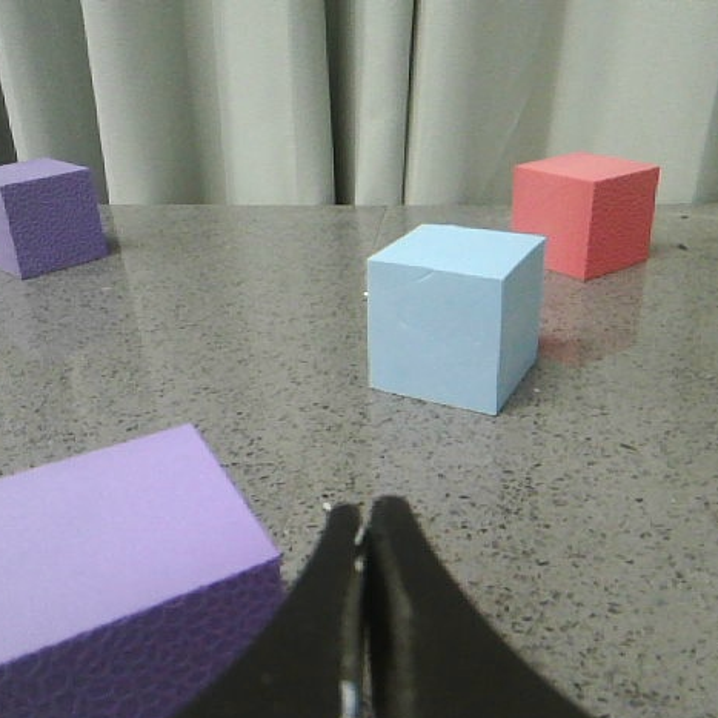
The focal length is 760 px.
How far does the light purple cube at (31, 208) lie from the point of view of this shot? Approximately 473 millimetres.
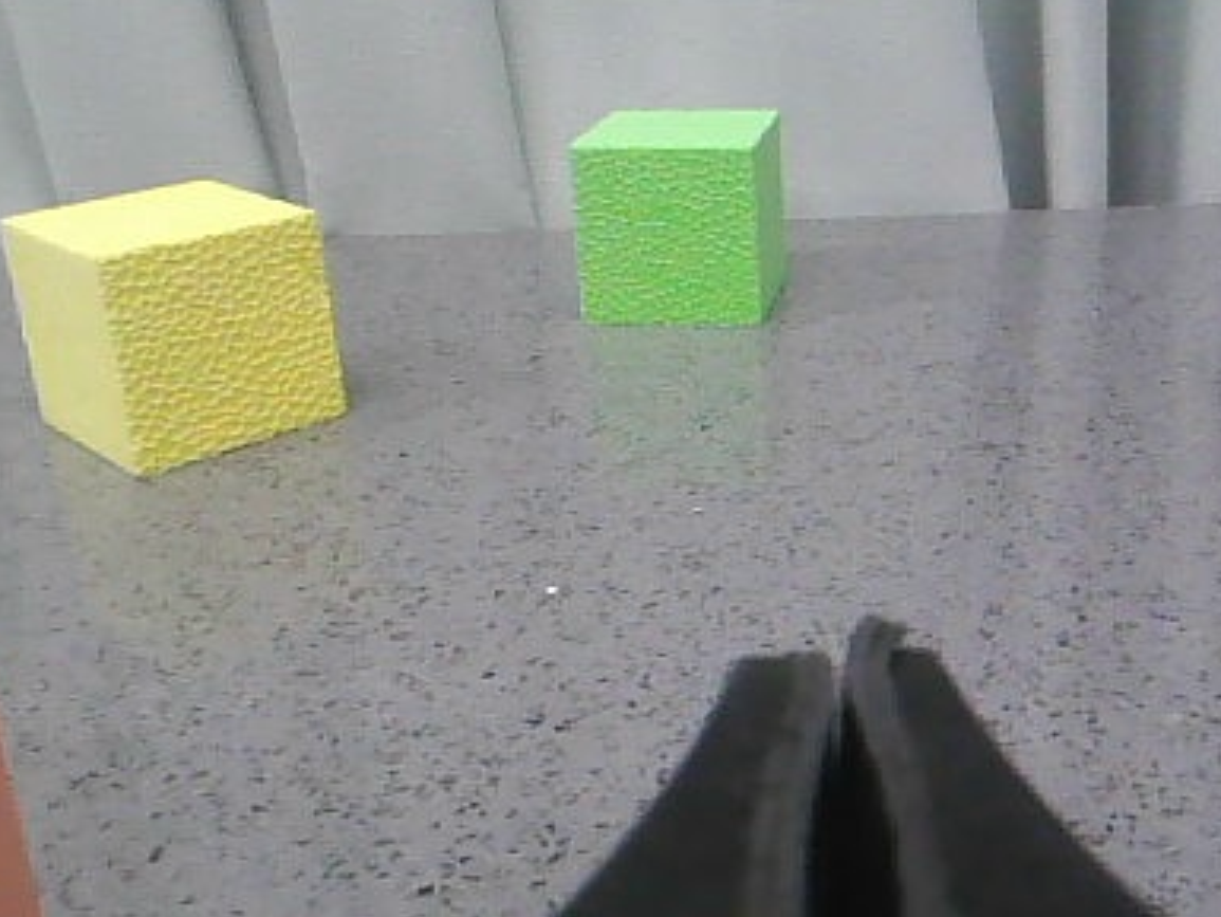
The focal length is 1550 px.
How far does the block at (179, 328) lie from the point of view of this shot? Approximately 403 millimetres.
